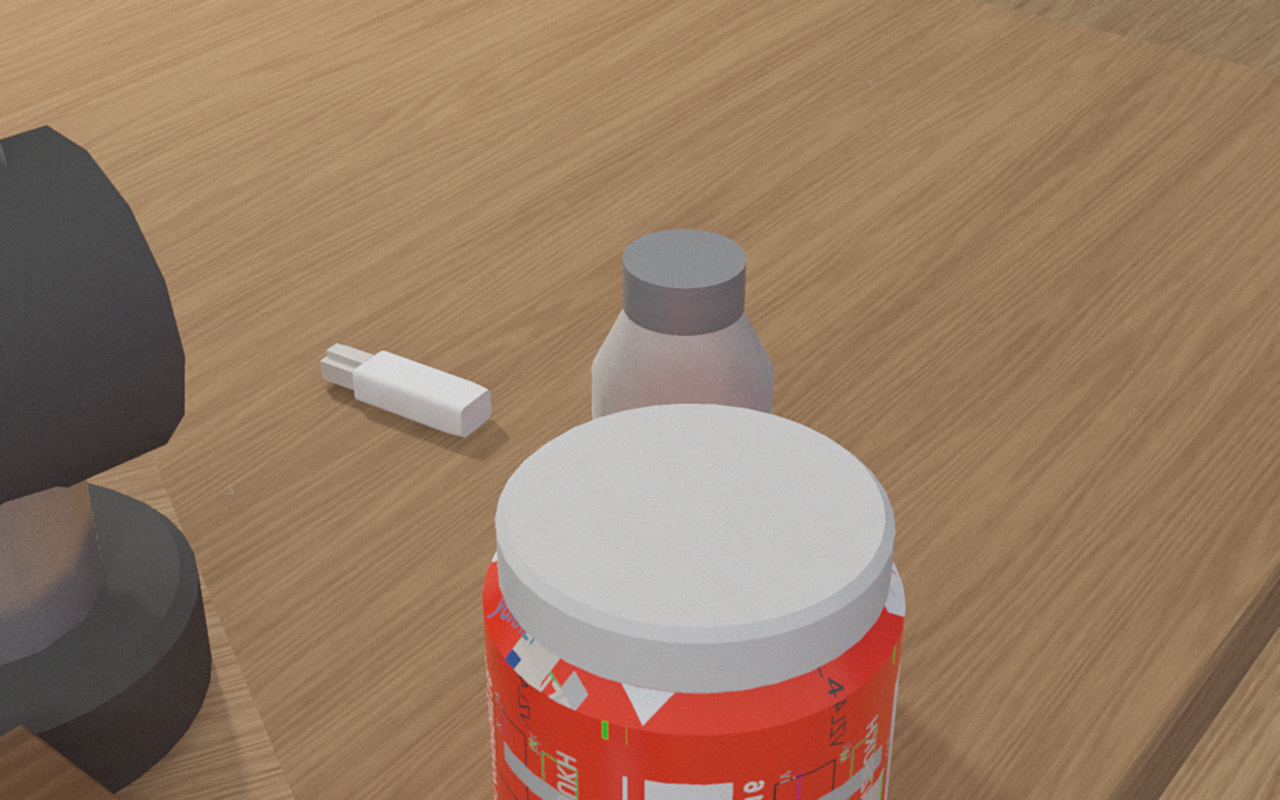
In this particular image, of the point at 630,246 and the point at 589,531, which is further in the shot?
the point at 630,246

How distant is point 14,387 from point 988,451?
29.5 cm

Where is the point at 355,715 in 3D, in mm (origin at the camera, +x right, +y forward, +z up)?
(-71, 474, -79)

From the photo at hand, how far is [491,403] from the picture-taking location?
1.952 feet

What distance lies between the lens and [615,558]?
341 millimetres

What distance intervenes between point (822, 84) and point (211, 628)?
40.8cm

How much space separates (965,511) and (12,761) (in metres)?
0.273

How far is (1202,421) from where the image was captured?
23.11 inches

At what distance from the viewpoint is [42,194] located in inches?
16.13

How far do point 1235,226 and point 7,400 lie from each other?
1.528ft

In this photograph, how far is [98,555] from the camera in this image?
0.456 meters

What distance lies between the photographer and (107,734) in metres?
0.436

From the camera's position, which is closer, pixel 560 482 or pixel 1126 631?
pixel 560 482

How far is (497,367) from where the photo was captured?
61.3 centimetres

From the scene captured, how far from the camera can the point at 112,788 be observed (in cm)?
44.3

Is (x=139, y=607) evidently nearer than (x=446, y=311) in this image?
Yes

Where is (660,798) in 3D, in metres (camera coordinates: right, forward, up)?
(0.004, 0.340, -0.071)
